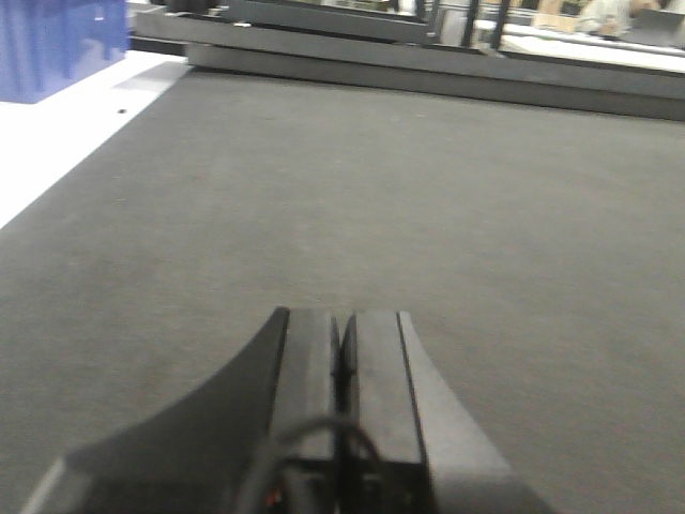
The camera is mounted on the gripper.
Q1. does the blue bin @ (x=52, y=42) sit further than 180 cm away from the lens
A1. No.

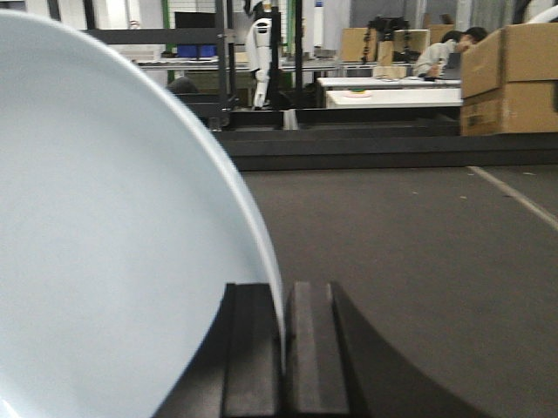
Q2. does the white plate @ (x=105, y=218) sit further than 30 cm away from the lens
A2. No.

